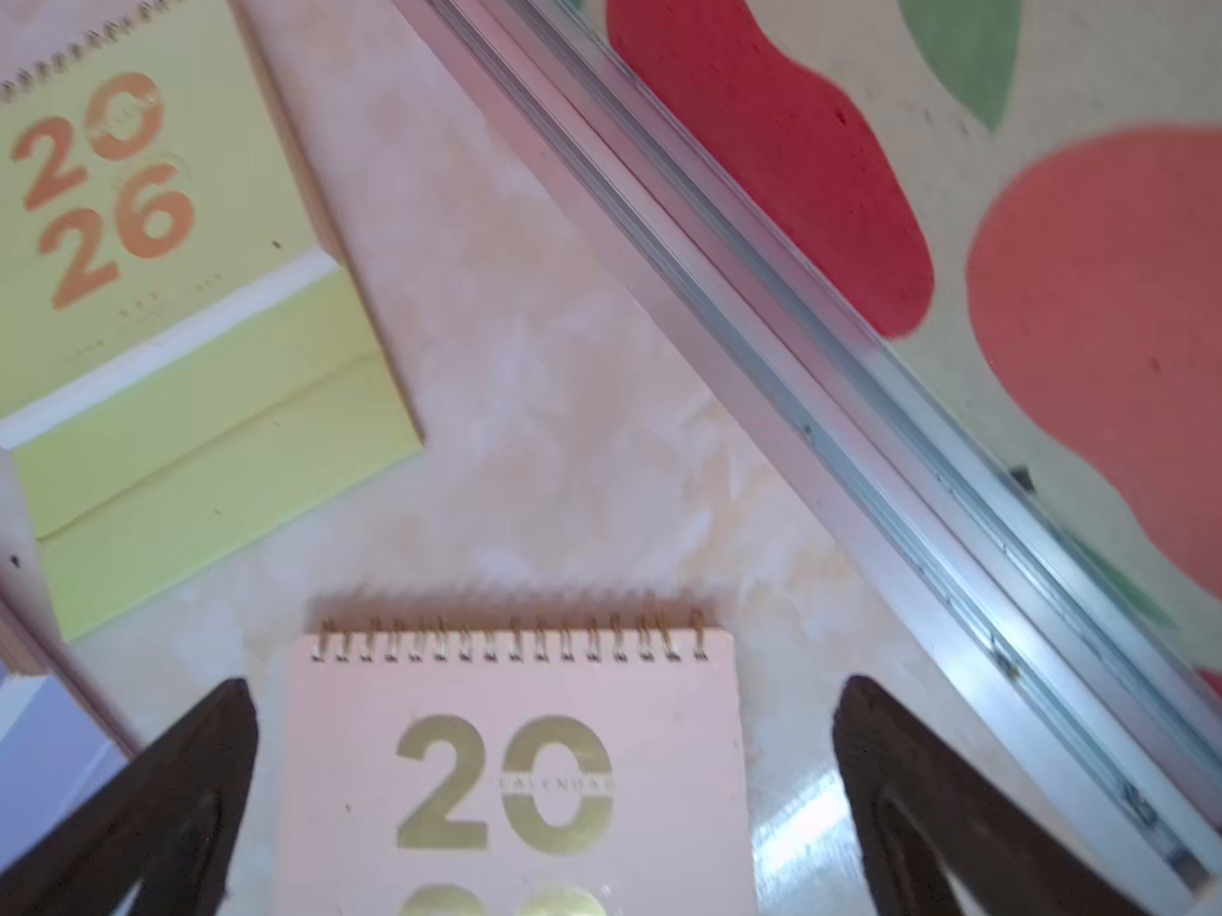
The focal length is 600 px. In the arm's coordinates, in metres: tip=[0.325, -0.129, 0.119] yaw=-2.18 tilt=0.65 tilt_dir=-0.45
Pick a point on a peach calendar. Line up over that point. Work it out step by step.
Peach calendar: at (512, 782)
Spot straight below the gripper: (582, 596)
Error right in the image: about -0.024 m
Error up in the image: about -0.056 m
Image right, in the arm's axes = (cos(yaw), sin(yaw)) = (cos(-2.18), sin(-2.18)) = (-0.572, -0.820)
Image up, in the arm's axes = (-sin(yaw), cos(yaw)) = (0.820, -0.572)
Move = error right * image right + error up * image up = -0.024 * (-0.572, -0.820) + (-0.056) * (0.820, -0.572) = (-0.032, 0.052) m
New position = tip + move = (0.325, -0.129) + (-0.032, 0.052) = (0.293, -0.077) m
Distance to move = sqrt((-0.032)^2 + 0.052^2) = 0.061 m
Lined up before the move (within 0.02 m)? 0.061 >= 0.02, so no
